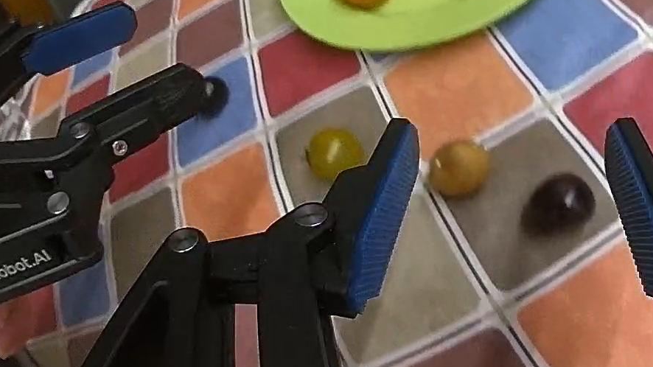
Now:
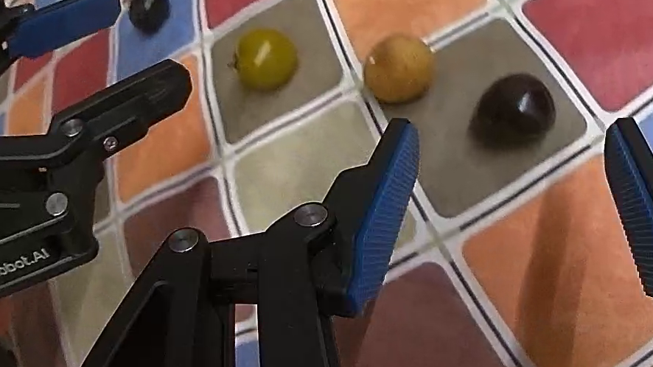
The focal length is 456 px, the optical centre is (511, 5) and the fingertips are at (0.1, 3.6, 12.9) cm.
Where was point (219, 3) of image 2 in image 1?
[278, 92]
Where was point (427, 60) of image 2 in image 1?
[485, 160]
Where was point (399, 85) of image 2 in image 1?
[461, 184]
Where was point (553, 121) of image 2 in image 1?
[593, 211]
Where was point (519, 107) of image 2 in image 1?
[566, 202]
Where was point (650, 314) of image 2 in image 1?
out of view
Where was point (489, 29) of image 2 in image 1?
[534, 128]
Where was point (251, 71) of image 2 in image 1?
[324, 167]
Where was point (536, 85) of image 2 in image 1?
[578, 182]
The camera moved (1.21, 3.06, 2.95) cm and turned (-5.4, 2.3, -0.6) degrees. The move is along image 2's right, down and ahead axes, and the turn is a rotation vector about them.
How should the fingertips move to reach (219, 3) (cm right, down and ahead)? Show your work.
Match in image 1: (278, 92)
Lens distortion: too large to triangulate
Depth by eye: about 22.2 cm
Right of the camera: about -16.8 cm
Down from the camera: about -0.2 cm
Offset = (right, down, depth) - fingertips = (-16.8, -0.2, 22.2) - (0.1, 3.6, 12.9) = (-16.9, -3.8, 9.3) cm
Between the fingers? no
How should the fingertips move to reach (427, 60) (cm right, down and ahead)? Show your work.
Match in image 1: (485, 160)
Lens distortion: too large to triangulate
Depth by eye: about 17.1 cm
Right of the camera = (x - centre x) * depth / focal length = (427 - 511) * 17.1 / 456 = -3.2 cm
Down from the camera = (y - centre y) * depth / focal length = (60 - 5) * 17.1 / 456 = 2.1 cm
Offset = (right, down, depth) - fingertips = (-3.2, 2.1, 17.1) - (0.1, 3.6, 12.9) = (-3.3, -1.5, 4.2) cm
Between the fingers? no
